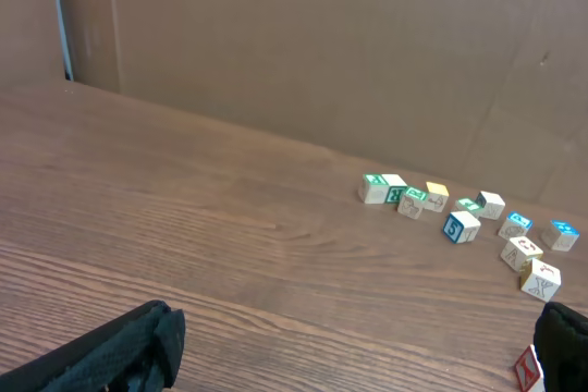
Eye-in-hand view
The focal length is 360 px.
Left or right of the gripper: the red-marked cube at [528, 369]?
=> right
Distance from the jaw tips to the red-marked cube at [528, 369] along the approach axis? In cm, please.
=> 13.1 cm
